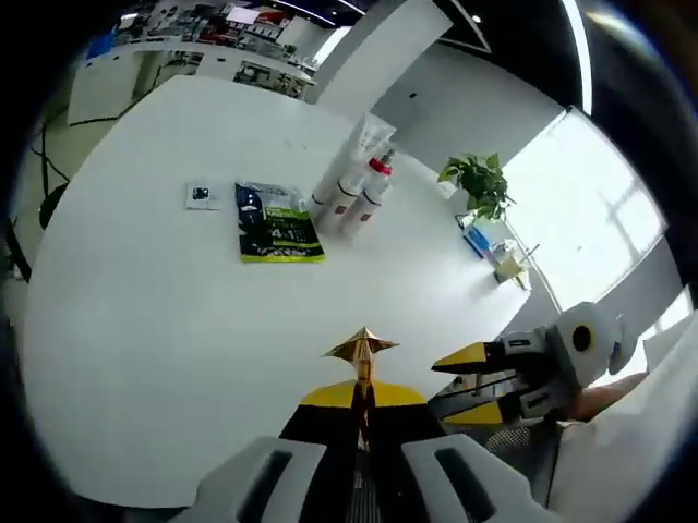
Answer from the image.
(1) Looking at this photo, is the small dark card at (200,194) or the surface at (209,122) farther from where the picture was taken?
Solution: The surface at (209,122)
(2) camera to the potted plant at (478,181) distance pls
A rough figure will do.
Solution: Around 0.91m
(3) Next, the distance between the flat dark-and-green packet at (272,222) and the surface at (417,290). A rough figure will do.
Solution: Around 0.27m
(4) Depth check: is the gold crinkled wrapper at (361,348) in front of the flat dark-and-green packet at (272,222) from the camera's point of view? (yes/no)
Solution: Yes
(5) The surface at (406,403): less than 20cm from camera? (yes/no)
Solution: Yes
